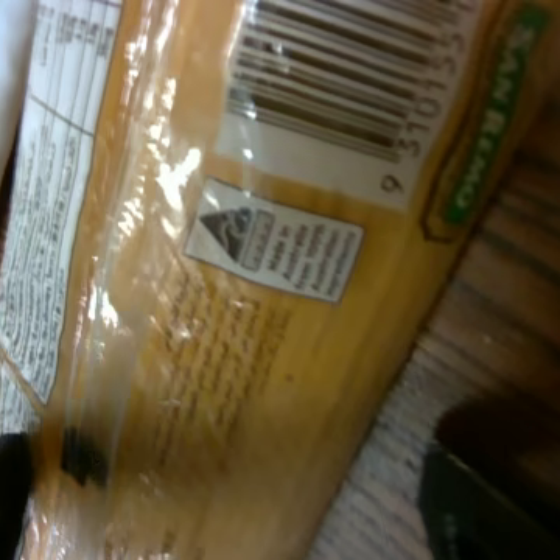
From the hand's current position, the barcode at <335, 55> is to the right.
